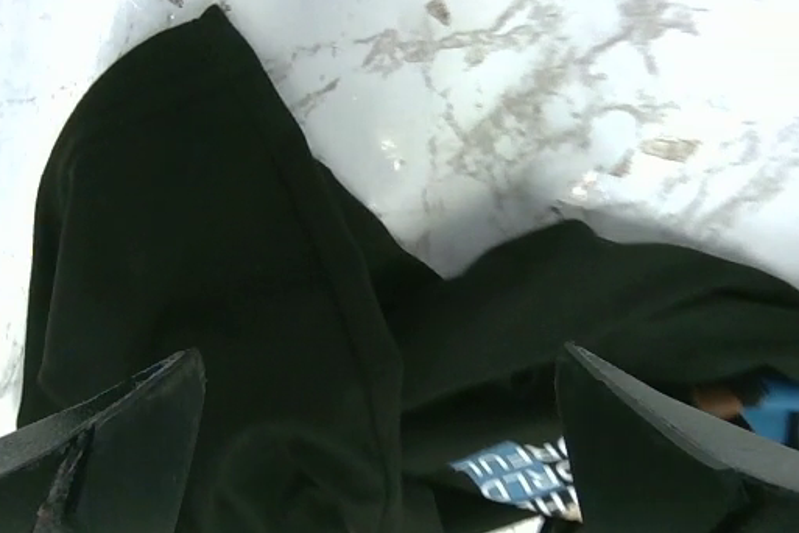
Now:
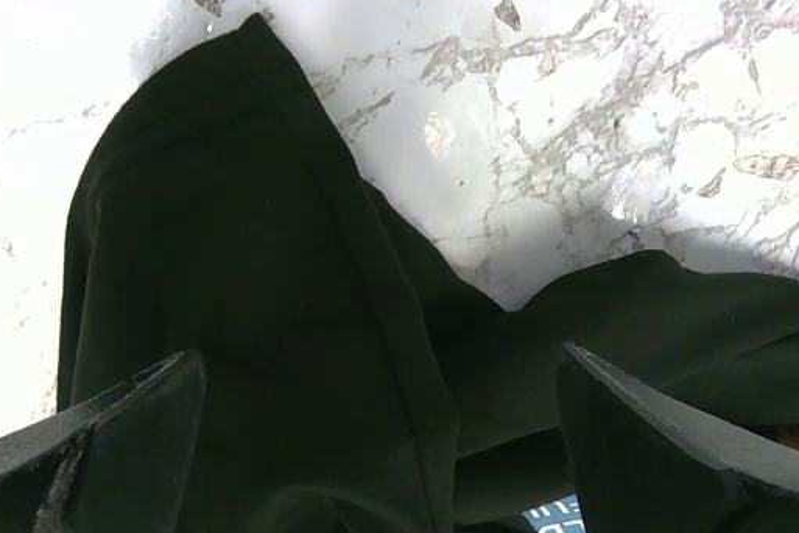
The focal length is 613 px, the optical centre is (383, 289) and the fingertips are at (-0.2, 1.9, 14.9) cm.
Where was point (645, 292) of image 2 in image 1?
[567, 261]
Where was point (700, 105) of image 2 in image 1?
[608, 94]
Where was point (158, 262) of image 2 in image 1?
[127, 226]
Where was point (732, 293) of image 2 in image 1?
[643, 262]
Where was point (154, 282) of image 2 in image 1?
[124, 245]
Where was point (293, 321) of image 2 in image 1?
[253, 279]
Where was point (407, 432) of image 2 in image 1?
[359, 387]
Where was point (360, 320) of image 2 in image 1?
[314, 277]
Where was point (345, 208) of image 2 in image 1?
[299, 184]
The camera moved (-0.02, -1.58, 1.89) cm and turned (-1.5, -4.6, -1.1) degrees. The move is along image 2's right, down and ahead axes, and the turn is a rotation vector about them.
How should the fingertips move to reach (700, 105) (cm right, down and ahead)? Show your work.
Match in image 1: (608, 94)
Lens distortion: small
Corrected for the turn = (608, 94) rotated by (1.5, 4.6, 1.1) degrees = (672, 74)
Disparity in y = 74 - 105 = -31 px
Pixels from centre = 74 - 289 = -215 px
Depth = (focal length · move down - pixels from centre · move ahead) / disparity = (613 · (-1.58) - (-215) · 1.89) / (-31) = (-968.54 - (-406.35)) / (-31) = -562.19 / (-31) = 18.1 cm
Right of the camera = (x - centre x) · depth / focal length = (700 - 383) · 18.1 / 613 = 9.4 cm
Down from the camera = (y - centre y) · depth / focal length = (105 - 289) · 18.1 / 613 = -5.4 cm
Offset = (right, down, depth) - fingertips = (9.4, -5.4, 18.1) - (-0.2, 1.9, 14.9) = (9.6, -7.3, 3.2) cm
Between the fingers? no
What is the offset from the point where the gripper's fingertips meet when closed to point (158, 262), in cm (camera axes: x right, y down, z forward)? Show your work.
Match in image 1: (127, 226)
Lens distortion: small
Corrected for the turn = (127, 226) rotated by (1.5, 4.6, 1.1) degrees = (184, 208)
Disparity in y = 208 - 262 = -54 px
Pixels from centre = 208 - 289 = -81 px
Depth = (focal length · move down - pixels from centre · move ahead) / disparity = (613 · (-1.58) - (-81) · 1.89) / (-54) = (-968.54 - (-153.09)) / (-54) = -815.45 / (-54) = 15.1 cm
Right of the camera = (x - centre x) · depth / focal length = (158 - 383) · 15.1 / 613 = -5.5 cm
Down from the camera = (y - centre y) · depth / focal length = (262 - 289) · 15.1 / 613 = -0.7 cm
Offset = (right, down, depth) - fingertips = (-5.5, -0.7, 15.1) - (-0.2, 1.9, 14.9) = (-5.3, -2.6, 0.2) cm
Between the fingers? no
